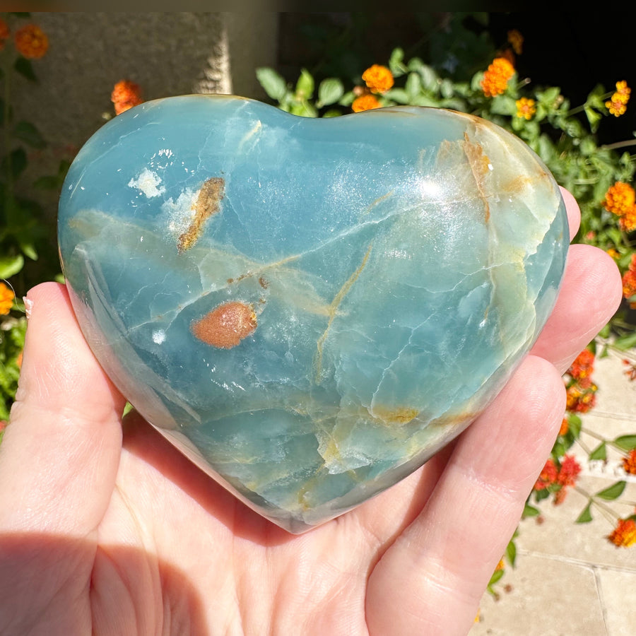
What depth does the camera see the orange flower near (497,77) at? Reply in plain English. The distance between the lens and the orange flower near (497,77) is 579mm.
How far is the orange flower near (497,77) away from the orange flower cluster near (581,384)? Reply in plain English. Going straight from the orange flower near (497,77) to the orange flower cluster near (581,384) covers 189mm.
How long do you think the orange flower near (497,77) is? Reply in plain English. The longest measurement of the orange flower near (497,77) is around 25mm.
